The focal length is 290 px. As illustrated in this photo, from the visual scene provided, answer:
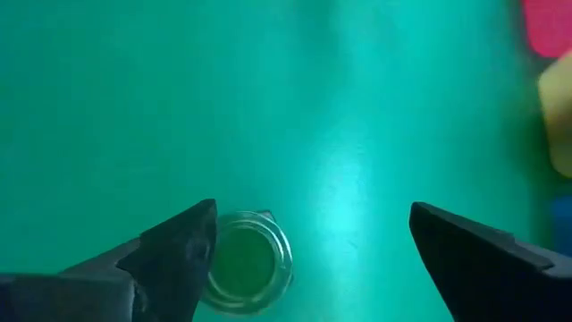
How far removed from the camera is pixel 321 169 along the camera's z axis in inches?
9.79

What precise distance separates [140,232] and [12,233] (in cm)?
9.3

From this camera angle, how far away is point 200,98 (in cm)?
25.7

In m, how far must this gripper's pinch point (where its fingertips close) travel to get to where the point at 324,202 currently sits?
0.134

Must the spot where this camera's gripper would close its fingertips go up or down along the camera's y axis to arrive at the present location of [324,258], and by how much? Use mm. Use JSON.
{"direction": "down", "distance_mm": 57}

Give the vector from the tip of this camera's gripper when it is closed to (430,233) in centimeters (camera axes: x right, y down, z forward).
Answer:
(3.5, 0.4, -1.6)

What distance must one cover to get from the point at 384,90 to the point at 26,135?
31.2 centimetres

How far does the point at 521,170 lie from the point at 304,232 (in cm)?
20.8

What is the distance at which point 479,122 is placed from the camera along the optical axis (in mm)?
272

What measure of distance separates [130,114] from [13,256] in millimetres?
133

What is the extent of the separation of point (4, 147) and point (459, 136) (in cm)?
39.0

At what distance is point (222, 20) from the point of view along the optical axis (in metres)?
0.280

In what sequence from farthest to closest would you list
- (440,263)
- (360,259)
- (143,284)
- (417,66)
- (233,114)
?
(417,66) > (233,114) > (360,259) > (440,263) > (143,284)

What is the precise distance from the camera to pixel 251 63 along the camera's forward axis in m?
0.270

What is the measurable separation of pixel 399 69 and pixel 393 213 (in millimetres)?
139

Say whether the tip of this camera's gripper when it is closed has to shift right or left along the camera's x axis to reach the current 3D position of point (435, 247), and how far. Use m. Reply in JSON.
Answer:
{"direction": "right", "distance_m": 0.035}

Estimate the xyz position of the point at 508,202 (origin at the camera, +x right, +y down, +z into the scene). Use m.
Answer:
(0.192, 0.036, 0.253)

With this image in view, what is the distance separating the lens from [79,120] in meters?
0.243

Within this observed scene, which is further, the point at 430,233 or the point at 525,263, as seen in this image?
the point at 430,233

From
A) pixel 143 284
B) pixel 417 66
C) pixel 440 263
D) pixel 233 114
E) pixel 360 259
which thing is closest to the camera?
pixel 143 284

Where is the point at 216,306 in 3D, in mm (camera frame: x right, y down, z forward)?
(-30, 60, 120)

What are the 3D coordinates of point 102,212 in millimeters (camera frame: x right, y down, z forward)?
(-147, 39, 225)

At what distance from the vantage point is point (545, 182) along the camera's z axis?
0.261 meters

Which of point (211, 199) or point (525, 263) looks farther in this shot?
point (211, 199)

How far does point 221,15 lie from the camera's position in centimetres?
28.1

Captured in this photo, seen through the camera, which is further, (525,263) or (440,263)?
(440,263)

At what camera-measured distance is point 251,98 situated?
0.261m
